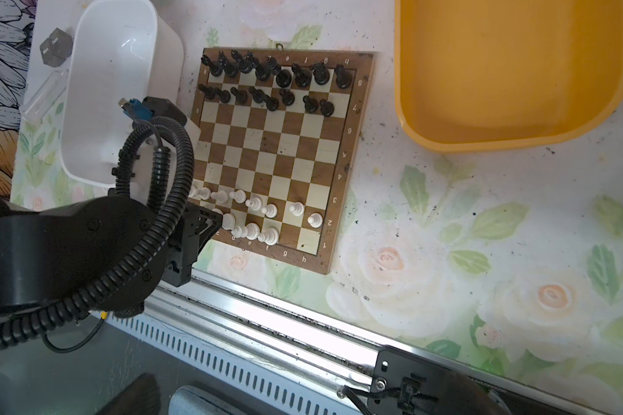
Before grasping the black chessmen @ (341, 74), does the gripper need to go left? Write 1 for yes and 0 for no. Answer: 0
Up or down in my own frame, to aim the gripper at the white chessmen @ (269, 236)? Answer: Down.
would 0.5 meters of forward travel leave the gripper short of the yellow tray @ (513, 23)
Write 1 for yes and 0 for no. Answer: 0
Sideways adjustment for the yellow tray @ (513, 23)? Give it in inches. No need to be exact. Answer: Right 8 inches.
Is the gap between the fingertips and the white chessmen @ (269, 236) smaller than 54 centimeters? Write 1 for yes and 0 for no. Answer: 1
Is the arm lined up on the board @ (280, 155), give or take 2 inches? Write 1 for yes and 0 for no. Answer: 1
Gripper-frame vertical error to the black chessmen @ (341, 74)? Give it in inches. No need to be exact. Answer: Up 3 inches.
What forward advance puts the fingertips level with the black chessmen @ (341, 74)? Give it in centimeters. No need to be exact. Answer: 29 centimeters.
